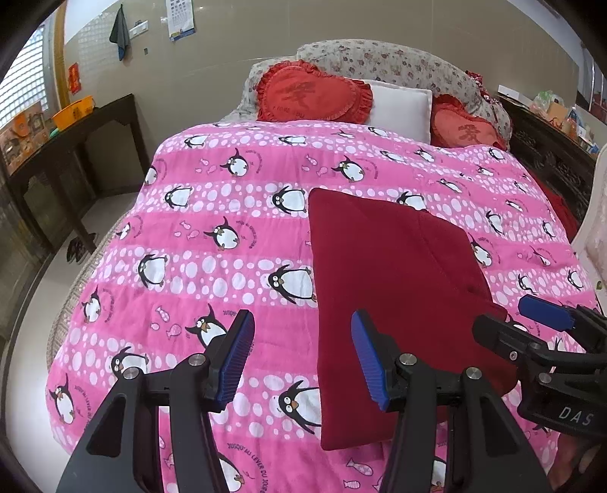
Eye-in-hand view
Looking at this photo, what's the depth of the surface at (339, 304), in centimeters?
About 17.9 centimeters.
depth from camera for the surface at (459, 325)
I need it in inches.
6.0 inches from the camera.
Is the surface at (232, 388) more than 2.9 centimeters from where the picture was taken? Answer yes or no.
yes
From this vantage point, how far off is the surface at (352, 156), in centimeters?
It's 36.7 centimeters away.
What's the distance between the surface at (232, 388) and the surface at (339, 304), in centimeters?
They're about 11.9 centimeters apart.
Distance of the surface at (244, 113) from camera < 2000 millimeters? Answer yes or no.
yes
